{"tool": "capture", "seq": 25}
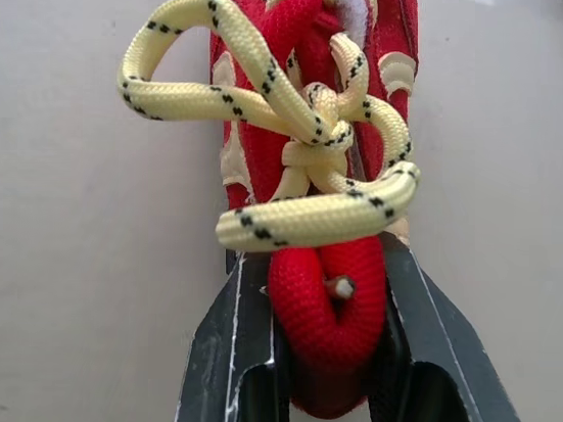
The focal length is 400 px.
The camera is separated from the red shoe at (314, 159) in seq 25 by 7 centimetres.
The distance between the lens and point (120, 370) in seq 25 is 10 centimetres.
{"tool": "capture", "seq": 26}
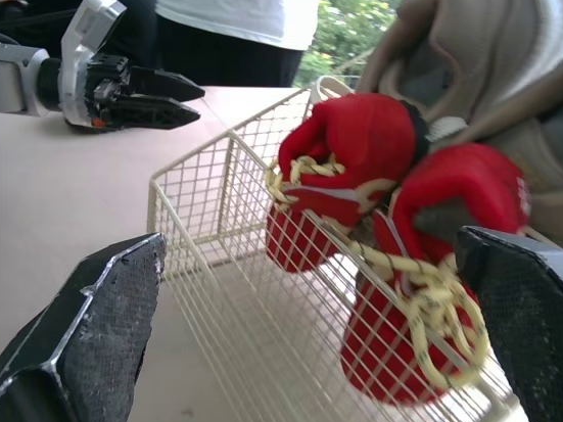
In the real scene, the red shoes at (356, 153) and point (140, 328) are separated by 15 centimetres, point to point.
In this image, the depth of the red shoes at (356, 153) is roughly 21 centimetres.
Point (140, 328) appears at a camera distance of 9 centimetres.
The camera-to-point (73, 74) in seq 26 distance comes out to 32 centimetres.
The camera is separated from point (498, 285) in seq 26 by 8 centimetres.
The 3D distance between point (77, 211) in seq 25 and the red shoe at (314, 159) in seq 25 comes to 7 centimetres.
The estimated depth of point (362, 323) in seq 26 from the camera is 23 centimetres.
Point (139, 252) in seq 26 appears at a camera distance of 9 centimetres.
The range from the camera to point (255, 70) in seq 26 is 87 centimetres.
